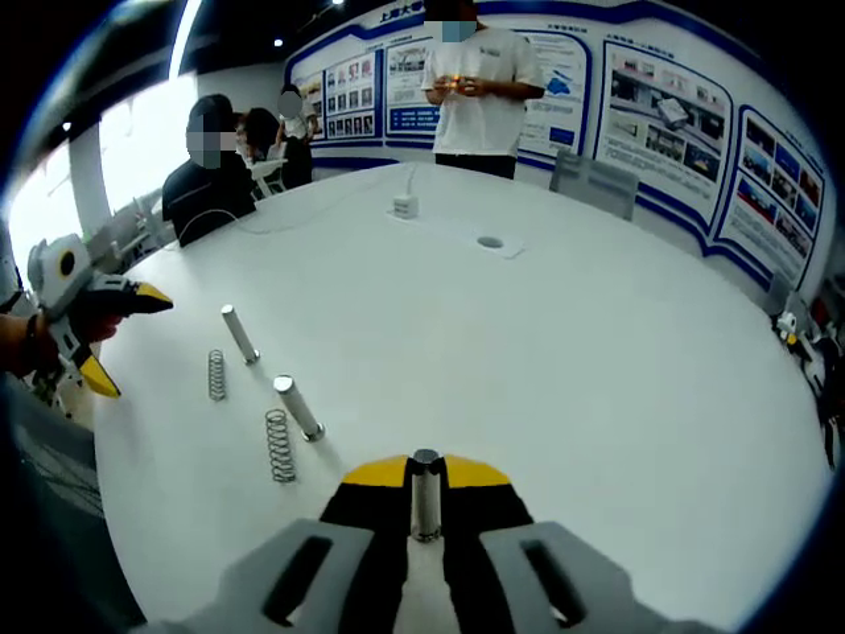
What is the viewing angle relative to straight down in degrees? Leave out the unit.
50

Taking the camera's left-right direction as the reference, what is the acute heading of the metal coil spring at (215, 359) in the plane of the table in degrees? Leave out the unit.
56

